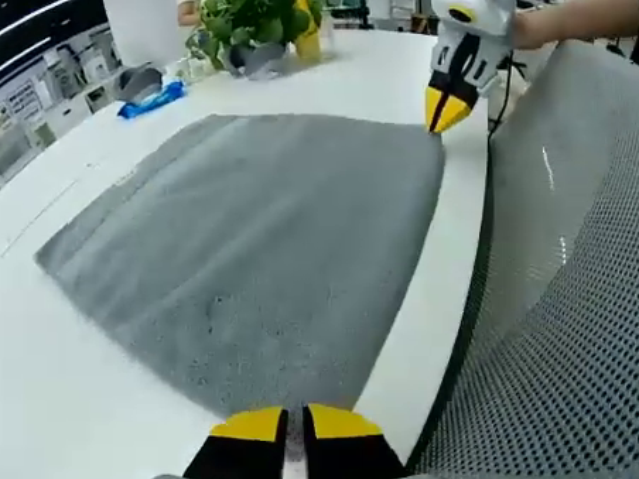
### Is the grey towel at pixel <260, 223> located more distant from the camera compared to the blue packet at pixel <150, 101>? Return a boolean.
false

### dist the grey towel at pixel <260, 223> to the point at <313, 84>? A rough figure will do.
roughly 16 in

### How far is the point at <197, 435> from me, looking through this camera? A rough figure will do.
Approximately 5 in.

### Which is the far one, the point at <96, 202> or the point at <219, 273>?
The point at <96, 202> is farther.

